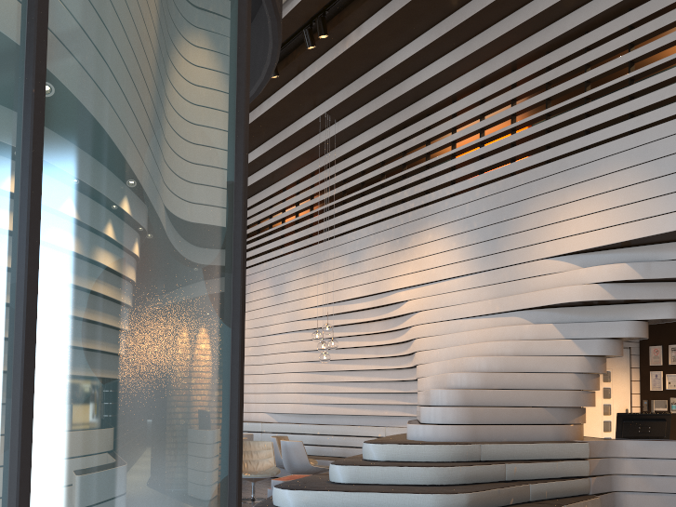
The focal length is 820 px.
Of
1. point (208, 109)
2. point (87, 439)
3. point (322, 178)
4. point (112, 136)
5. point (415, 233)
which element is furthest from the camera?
point (322, 178)

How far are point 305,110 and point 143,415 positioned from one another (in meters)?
11.6

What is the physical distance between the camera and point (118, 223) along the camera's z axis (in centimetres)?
162

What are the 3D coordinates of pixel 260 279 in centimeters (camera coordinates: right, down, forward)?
(-148, 51, 1584)

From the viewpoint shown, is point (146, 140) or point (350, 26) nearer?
point (146, 140)

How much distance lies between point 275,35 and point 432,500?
4822 millimetres

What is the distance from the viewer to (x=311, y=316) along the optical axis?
1384cm

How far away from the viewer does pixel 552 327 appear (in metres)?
8.69

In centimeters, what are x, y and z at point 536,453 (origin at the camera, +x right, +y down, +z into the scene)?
(196, 196, 785)

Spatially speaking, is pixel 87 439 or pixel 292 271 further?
pixel 292 271

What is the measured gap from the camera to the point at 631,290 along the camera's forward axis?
8.12m

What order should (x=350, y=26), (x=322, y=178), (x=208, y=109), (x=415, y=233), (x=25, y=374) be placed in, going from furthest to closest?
(x=322, y=178), (x=415, y=233), (x=350, y=26), (x=208, y=109), (x=25, y=374)

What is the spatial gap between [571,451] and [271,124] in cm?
774

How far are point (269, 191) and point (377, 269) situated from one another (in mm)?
4646

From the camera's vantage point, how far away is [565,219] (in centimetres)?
871

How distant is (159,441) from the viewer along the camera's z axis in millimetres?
1654

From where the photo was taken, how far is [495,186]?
32.3 ft

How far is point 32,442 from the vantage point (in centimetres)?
138

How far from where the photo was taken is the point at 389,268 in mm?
11756

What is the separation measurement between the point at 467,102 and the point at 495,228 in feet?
6.03

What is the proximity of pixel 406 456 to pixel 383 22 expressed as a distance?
525 cm

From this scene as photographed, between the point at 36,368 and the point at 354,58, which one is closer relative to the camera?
the point at 36,368

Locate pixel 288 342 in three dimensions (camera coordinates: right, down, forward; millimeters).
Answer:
(-873, 1584, 14505)
